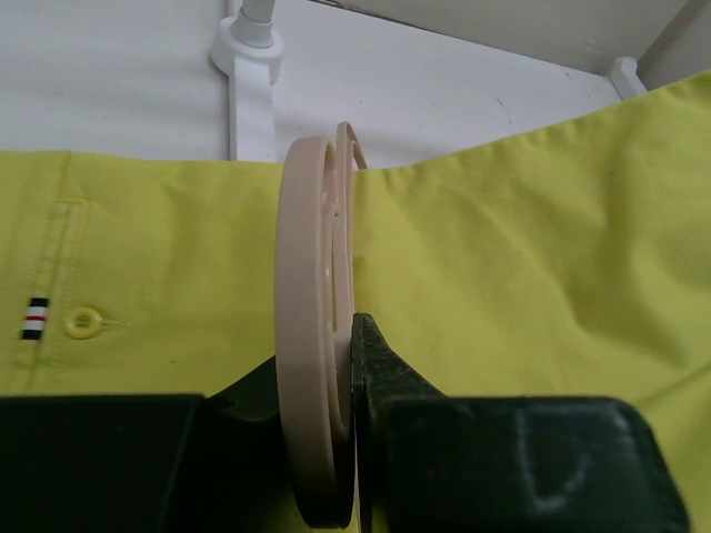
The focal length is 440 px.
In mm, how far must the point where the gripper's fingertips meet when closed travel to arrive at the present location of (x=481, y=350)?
97

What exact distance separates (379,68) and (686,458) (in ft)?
1.35

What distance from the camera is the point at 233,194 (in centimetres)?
25.3

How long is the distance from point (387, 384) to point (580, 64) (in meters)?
0.73

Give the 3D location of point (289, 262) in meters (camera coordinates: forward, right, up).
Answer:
(0.071, -0.011, 0.002)

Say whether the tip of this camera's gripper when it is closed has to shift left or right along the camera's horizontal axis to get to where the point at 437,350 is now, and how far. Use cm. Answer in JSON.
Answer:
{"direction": "right", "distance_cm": 4.4}

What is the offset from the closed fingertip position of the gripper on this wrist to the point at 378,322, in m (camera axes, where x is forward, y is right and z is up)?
(0.066, 0.016, -0.008)

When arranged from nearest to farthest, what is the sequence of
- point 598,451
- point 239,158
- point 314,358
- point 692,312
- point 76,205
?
point 598,451 → point 314,358 → point 692,312 → point 76,205 → point 239,158

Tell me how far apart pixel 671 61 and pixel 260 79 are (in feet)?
2.08

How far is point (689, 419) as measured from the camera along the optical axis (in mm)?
200

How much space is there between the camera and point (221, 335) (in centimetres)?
21.1

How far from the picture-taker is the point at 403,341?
0.700 feet

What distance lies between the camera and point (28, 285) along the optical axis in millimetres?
206

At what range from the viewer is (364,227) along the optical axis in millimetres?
244

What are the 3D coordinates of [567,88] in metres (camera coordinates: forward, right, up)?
(0.571, 0.277, 0.245)

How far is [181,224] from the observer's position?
0.791 feet

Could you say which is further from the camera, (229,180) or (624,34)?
(624,34)

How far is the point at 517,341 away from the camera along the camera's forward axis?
0.713 feet

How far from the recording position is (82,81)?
1.027 ft

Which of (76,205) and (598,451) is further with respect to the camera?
(76,205)

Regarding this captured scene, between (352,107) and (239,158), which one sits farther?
(352,107)

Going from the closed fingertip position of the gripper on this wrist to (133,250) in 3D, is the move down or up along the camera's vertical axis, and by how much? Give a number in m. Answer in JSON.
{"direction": "up", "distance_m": 0.028}

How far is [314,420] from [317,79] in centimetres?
39.7

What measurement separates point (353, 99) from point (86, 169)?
0.803 feet

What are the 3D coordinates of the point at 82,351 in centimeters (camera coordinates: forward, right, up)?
(19.9, -12.7, -3.6)

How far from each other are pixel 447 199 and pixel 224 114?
196 millimetres

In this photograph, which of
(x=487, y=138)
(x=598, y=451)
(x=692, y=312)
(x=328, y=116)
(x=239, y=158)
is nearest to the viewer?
(x=598, y=451)
